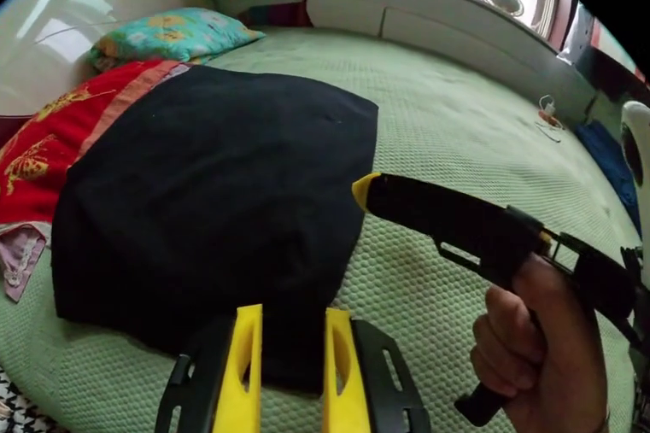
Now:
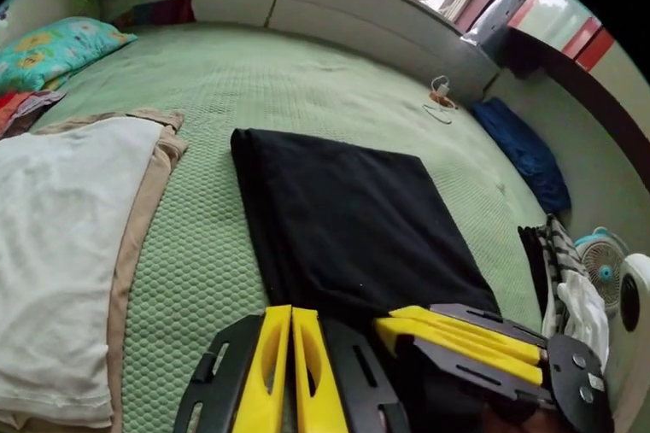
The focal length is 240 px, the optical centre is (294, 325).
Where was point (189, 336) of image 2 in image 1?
[376, 253]
